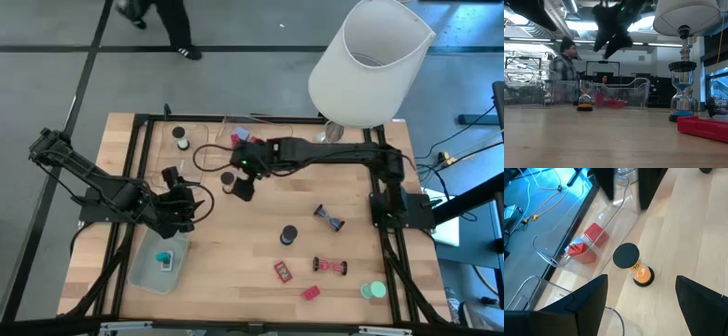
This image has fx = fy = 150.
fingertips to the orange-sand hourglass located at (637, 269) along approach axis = 14.6 cm
